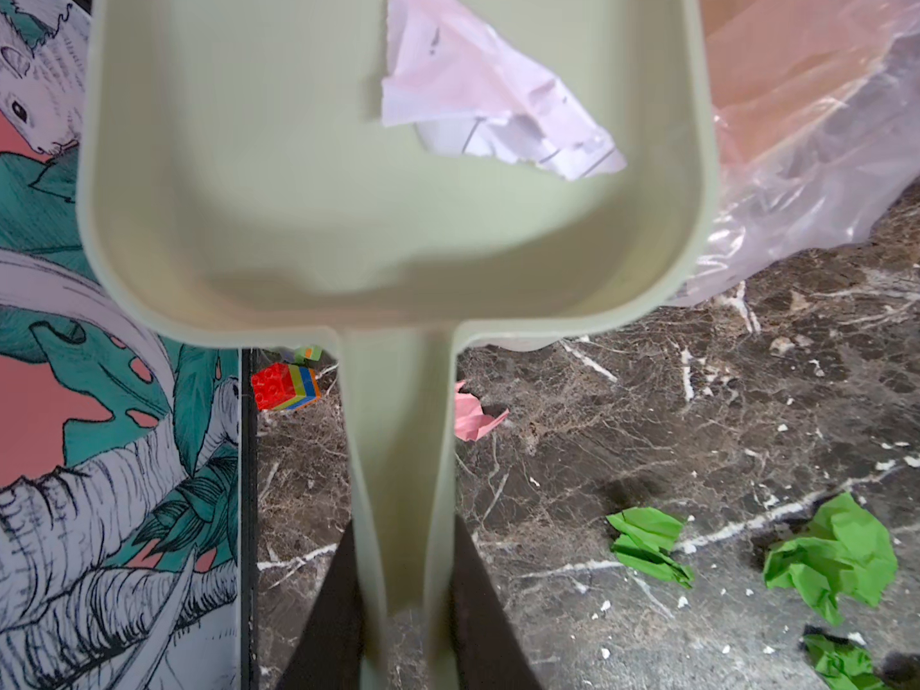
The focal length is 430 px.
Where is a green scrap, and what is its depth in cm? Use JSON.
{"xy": [839, 559], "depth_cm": 29.6}
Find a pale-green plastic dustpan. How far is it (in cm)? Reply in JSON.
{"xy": [278, 222], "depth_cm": 10.5}
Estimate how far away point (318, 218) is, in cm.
10.5
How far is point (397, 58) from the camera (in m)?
0.10
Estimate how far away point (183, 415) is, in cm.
46.5
